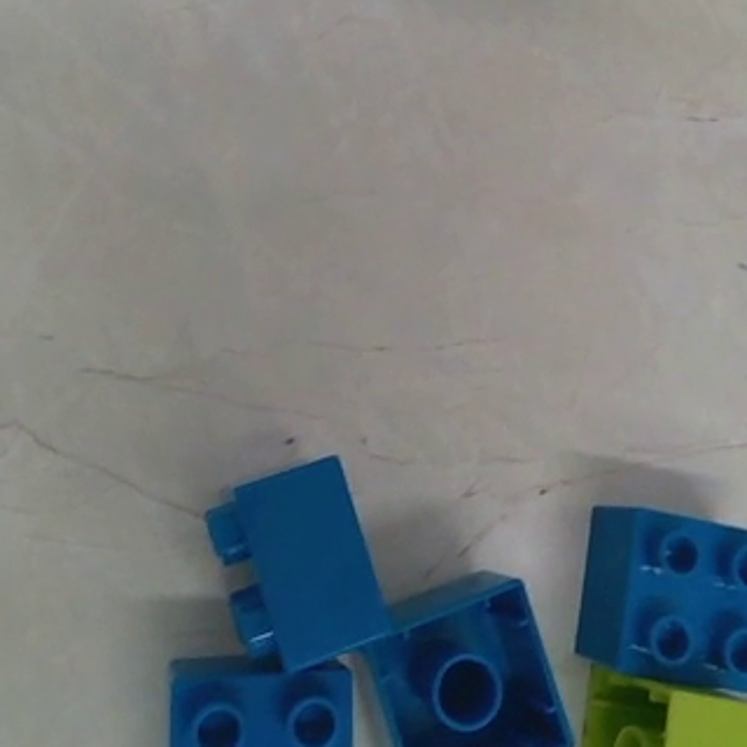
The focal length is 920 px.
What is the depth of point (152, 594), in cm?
17.4
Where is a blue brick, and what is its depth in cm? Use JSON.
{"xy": [678, 584], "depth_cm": 18.0}
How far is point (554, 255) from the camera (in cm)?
21.0
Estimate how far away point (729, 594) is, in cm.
18.1
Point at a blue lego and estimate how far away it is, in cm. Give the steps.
Location: (465, 682)
Endpoints: (385, 715), (547, 663)
Apparent size = √((547 - 385)² + (715 - 663)²) = 170 px
Real size ≈ 3.1 cm
Distance from the camera = focal length · real size / apparent size = 920 · 3.1 / 170 = 16.8 cm
